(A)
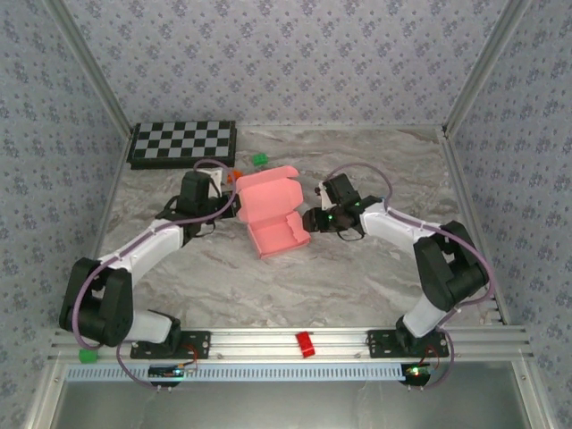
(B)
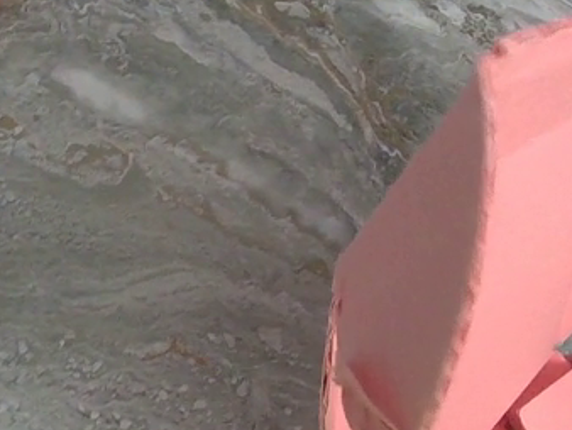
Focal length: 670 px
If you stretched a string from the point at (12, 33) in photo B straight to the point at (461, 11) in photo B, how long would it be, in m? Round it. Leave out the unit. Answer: 0.22
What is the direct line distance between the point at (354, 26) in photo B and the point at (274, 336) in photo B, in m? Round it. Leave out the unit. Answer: 0.15
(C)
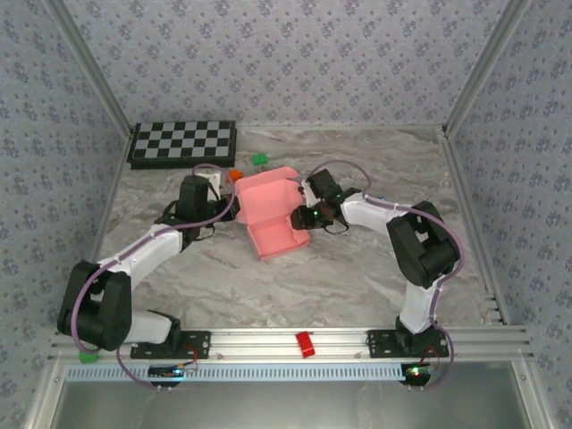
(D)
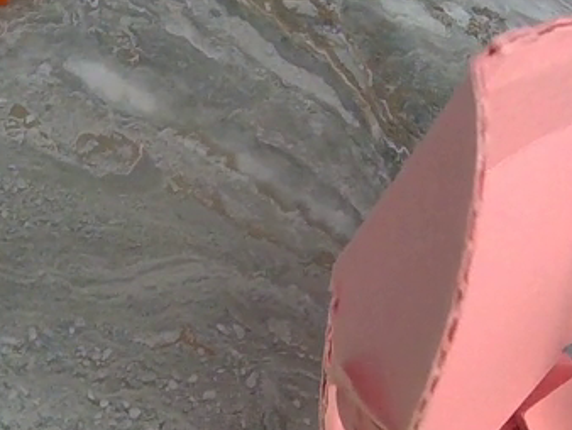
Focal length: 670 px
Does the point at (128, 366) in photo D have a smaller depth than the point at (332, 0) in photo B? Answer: Yes
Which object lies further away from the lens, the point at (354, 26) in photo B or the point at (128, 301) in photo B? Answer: point at (354, 26) in photo B
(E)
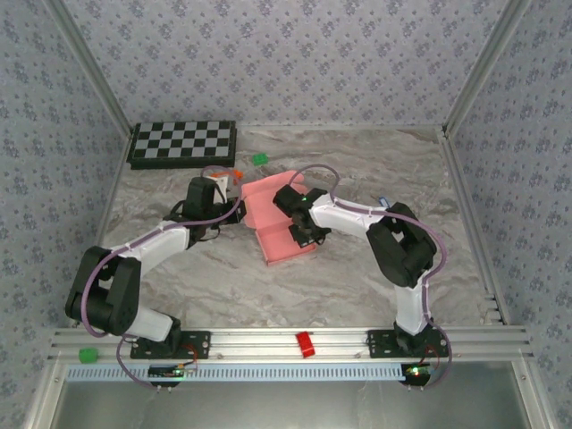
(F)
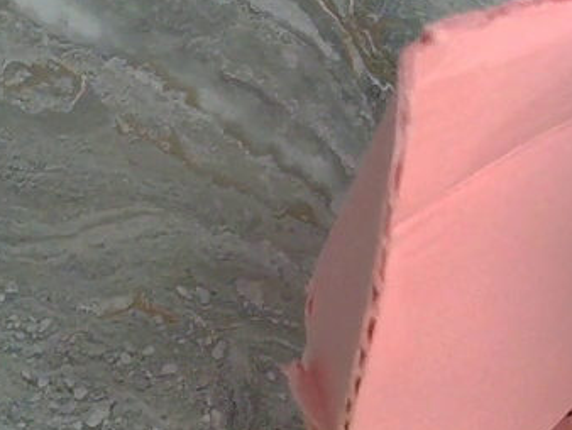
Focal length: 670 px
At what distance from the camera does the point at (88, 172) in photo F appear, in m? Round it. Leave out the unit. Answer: 0.19
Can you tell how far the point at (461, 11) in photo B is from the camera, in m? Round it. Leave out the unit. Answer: 0.34
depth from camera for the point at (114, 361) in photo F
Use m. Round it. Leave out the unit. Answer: 0.18
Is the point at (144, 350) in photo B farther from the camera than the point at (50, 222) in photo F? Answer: Yes
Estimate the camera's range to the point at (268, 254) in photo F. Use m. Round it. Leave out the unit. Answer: 0.21
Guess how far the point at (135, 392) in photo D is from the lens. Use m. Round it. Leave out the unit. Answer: 0.20
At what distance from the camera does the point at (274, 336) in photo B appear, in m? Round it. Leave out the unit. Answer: 0.23
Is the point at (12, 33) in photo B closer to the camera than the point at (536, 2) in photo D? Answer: Yes
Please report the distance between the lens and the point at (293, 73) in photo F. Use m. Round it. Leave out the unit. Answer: 0.24
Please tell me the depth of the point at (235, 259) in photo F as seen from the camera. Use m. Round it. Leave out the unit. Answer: 0.20
